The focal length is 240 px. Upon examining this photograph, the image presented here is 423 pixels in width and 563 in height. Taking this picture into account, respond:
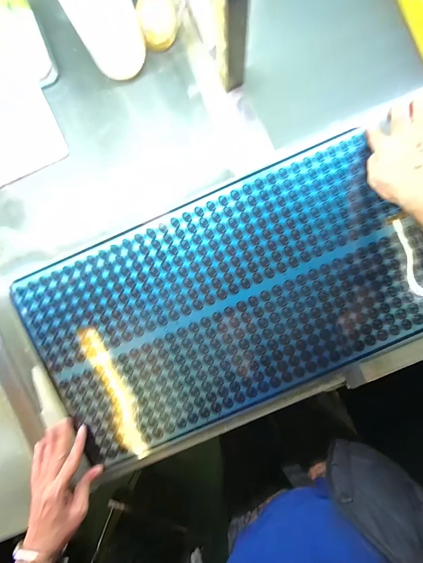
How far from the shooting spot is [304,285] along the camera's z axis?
35.5 cm

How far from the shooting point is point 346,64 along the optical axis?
462 millimetres

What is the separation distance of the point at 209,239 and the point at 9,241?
0.319 m

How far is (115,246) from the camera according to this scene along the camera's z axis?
37.9cm

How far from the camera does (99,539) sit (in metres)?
0.989

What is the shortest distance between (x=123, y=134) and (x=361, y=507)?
549 mm

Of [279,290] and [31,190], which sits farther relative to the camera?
[31,190]

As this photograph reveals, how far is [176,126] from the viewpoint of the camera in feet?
1.326

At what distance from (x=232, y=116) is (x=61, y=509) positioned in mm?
631

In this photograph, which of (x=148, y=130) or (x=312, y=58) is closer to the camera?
(x=148, y=130)

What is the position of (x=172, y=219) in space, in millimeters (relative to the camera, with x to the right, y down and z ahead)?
(-56, -90, 375)

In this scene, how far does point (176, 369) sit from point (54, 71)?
490 millimetres

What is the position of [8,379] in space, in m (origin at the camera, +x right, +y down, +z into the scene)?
(-0.319, 0.160, 0.390)

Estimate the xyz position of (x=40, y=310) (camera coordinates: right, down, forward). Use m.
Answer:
(-0.264, 0.050, 0.389)

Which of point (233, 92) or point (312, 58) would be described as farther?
point (312, 58)

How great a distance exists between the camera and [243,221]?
36.8cm

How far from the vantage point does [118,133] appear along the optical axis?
406 mm

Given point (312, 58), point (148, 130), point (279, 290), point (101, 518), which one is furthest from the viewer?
point (101, 518)

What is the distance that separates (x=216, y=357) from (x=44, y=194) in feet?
1.235

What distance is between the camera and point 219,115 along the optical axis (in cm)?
39.8

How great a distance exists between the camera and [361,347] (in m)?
0.344

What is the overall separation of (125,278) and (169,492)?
4.421 feet

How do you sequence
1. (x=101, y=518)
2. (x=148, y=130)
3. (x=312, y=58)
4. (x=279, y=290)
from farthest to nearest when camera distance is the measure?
(x=101, y=518) > (x=312, y=58) > (x=148, y=130) > (x=279, y=290)
